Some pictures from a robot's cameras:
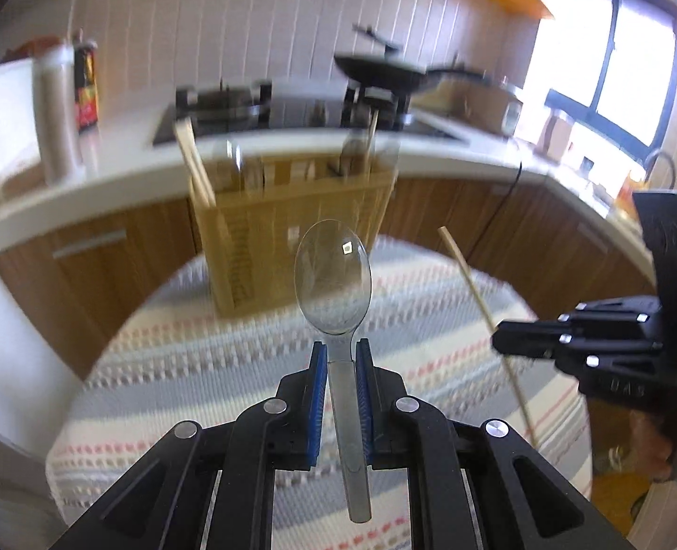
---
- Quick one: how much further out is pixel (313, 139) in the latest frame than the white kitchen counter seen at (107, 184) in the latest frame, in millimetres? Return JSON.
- {"value_mm": 155}
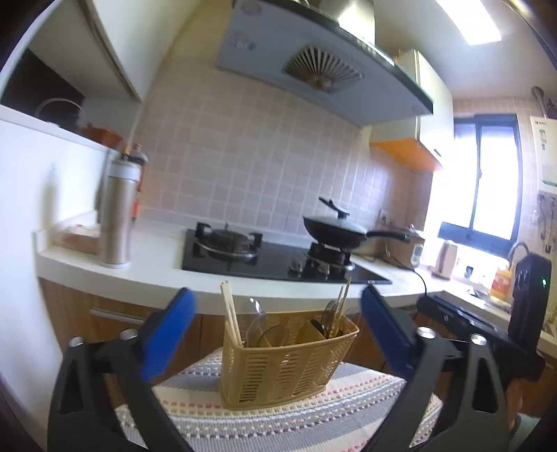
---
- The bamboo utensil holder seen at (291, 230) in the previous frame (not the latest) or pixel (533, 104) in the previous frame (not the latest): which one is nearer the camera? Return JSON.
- {"value": "bamboo utensil holder seen at (291, 230) in the previous frame (not the latest)"}
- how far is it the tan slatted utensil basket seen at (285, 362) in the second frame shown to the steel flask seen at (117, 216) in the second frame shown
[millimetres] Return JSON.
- {"value_mm": 365}
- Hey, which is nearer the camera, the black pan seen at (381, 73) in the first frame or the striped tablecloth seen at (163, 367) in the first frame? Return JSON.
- {"value": "striped tablecloth"}
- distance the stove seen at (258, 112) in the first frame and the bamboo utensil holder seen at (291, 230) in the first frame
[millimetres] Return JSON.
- {"value_mm": 437}
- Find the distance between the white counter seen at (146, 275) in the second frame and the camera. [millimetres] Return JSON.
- {"value_mm": 344}
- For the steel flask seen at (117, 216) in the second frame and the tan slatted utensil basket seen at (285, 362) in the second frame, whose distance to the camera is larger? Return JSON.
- {"value": "steel flask"}
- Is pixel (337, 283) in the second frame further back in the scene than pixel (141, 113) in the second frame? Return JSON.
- {"value": false}
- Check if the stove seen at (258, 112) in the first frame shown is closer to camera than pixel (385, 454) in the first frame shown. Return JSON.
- {"value": false}
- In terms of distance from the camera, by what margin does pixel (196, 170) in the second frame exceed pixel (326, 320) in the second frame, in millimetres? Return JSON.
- {"value_mm": 539}
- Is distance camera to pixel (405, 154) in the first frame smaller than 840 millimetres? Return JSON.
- {"value": true}
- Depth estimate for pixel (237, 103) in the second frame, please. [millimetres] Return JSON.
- {"value_mm": 844}
